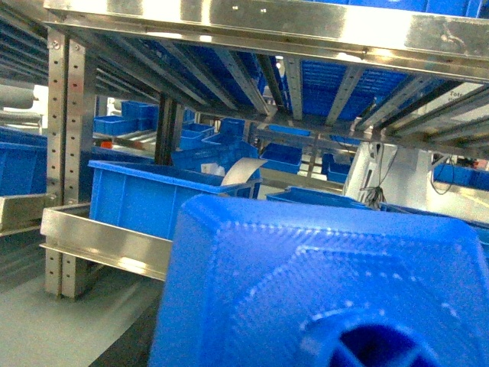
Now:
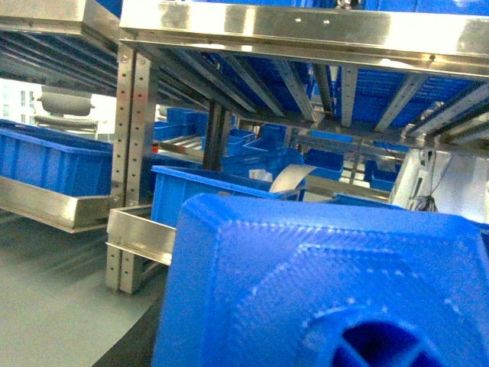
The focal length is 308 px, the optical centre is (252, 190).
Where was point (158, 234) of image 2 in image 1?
[100, 234]
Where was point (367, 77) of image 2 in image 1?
[311, 69]
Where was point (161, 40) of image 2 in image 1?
[93, 24]
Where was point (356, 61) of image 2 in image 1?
[294, 52]
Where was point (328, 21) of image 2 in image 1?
[264, 10]
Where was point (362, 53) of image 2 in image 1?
[300, 44]
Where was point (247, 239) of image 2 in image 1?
moved
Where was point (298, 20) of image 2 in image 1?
[235, 7]
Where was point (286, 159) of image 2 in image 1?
[238, 152]
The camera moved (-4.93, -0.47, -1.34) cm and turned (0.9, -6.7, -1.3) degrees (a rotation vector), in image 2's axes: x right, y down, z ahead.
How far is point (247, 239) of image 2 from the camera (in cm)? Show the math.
In image 1: it moved, so can't triangulate
Depth by eye ≈ 6.3 cm
